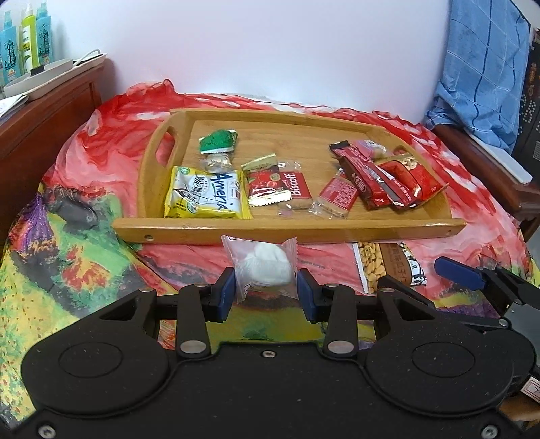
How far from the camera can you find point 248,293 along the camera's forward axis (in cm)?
18.6

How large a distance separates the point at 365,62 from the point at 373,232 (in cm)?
57.1

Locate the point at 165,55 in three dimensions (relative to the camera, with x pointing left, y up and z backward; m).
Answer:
(0.255, 0.391, -0.496)

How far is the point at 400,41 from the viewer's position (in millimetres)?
510

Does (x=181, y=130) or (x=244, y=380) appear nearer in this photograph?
(x=244, y=380)

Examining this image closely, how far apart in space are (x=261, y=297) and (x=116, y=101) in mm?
548

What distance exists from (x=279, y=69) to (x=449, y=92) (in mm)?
505

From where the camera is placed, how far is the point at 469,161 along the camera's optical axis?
490 millimetres

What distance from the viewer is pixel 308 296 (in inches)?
4.19

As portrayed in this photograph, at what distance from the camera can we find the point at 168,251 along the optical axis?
0.20 meters

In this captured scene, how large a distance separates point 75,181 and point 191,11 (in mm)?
472

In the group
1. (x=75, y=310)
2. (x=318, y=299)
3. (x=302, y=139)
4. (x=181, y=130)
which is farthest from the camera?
(x=302, y=139)

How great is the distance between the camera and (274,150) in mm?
323

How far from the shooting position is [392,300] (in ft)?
0.28

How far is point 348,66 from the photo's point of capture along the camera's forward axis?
1.870ft

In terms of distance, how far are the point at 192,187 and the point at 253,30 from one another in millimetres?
491

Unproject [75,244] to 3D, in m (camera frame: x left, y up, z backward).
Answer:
(0.189, -0.031, -0.192)

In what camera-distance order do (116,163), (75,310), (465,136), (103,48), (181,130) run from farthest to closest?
(465,136)
(103,48)
(181,130)
(116,163)
(75,310)

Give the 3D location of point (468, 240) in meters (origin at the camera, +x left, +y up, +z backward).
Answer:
(-0.272, -0.037, -0.261)

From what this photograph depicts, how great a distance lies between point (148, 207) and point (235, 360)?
6.97 inches

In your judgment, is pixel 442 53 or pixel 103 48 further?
pixel 442 53

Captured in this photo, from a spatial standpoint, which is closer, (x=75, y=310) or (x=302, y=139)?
(x=75, y=310)

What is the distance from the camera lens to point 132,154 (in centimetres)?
29.0
